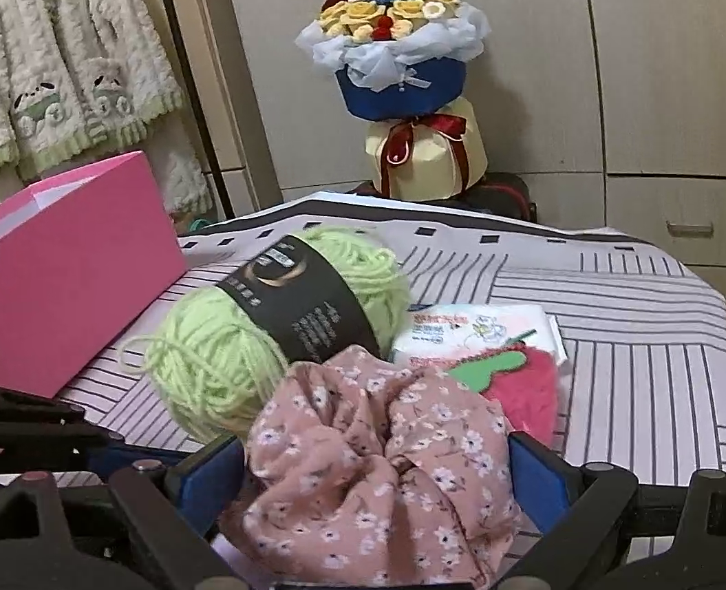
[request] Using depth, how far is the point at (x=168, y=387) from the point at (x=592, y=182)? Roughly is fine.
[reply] roughly 90 centimeters
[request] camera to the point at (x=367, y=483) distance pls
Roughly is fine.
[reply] Around 12 centimeters.
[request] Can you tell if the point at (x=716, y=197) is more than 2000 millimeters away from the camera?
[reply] No.
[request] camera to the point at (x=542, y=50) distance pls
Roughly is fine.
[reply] 80 centimeters from the camera.
